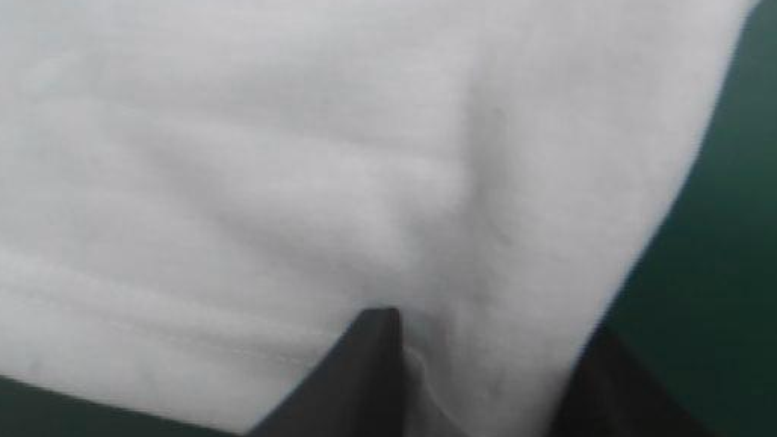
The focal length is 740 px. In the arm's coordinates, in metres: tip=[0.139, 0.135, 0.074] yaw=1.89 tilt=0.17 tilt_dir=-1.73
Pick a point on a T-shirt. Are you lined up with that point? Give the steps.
T-shirt: at (313, 80)
Spot straight below the gripper: (479, 362)
Offset right in the picture ≈ -0.025 m
Offset up in the picture ≈ 0.046 m
Picture right, in the arm's axes = (cos(yaw), sin(yaw)) = (cos(1.89), sin(1.89)) = (-0.314, 0.949)
Picture up, in the arm's axes = (-sin(yaw), cos(yaw)) = (-0.949, -0.314)
Move = offset right × picture right + offset up × picture up = -0.025 × (-0.314, 0.949) + 0.046 × (-0.949, -0.314) = (-0.036, -0.038) m
New position = tip + move = (0.139, 0.135) + (-0.036, -0.038) = (0.103, 0.097) m
Distance to move = √((-0.036)² + (-0.038)²) = 0.052 m
Lined up (within 0.02 m)? 0.052 ≥ 0.02, so no
